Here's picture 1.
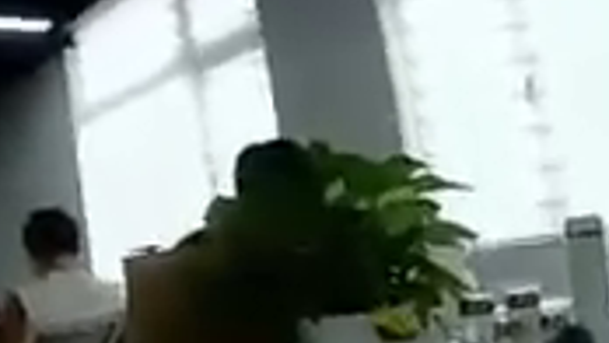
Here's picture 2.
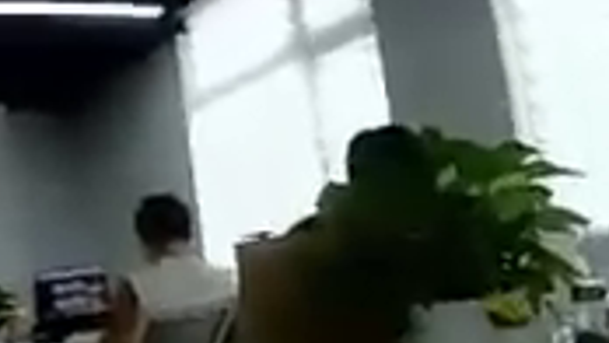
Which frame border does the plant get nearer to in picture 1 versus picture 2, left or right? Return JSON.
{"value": "left"}
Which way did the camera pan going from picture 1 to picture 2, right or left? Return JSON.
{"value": "left"}
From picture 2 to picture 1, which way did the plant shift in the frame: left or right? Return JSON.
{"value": "left"}
